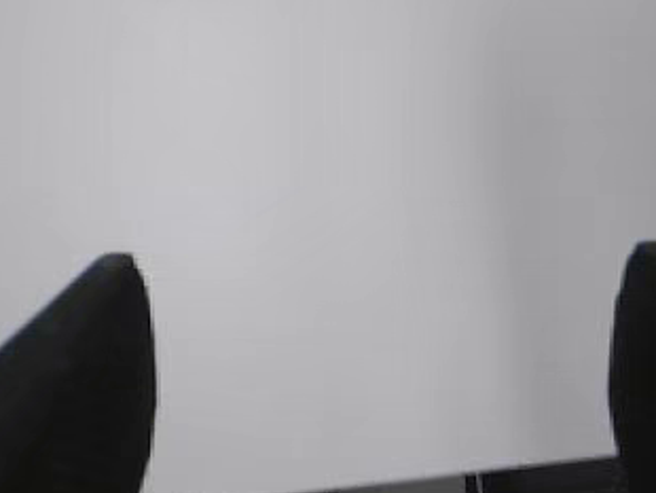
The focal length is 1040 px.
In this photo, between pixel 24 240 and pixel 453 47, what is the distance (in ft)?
0.41

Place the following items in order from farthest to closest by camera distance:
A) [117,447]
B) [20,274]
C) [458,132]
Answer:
[20,274] → [458,132] → [117,447]

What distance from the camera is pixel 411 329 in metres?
0.28

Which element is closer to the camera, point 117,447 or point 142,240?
point 117,447

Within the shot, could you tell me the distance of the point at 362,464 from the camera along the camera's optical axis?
28.9 centimetres

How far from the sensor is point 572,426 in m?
0.28

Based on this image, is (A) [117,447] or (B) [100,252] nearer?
(A) [117,447]

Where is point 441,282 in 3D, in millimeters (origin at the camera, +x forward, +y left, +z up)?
(276, -30, -9)

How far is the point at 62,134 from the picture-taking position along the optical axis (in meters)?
0.28

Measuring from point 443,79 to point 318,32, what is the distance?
0.114ft

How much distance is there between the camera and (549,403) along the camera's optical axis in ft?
0.92

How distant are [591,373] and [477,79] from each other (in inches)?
3.27

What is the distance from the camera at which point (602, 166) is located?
0.26 metres

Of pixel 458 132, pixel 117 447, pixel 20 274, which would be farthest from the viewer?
pixel 20 274

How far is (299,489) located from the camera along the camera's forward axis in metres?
0.29

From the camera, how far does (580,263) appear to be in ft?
0.89

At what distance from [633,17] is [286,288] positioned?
0.377 feet

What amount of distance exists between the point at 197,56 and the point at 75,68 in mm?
33

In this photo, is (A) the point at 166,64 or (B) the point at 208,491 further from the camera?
(B) the point at 208,491

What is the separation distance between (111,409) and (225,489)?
0.19 meters

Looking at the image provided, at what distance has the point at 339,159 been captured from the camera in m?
0.27

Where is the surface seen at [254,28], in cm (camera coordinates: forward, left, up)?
(26.8, 1.9, 5.7)

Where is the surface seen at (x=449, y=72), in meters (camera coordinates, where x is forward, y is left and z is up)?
(0.264, -0.031, 0.045)
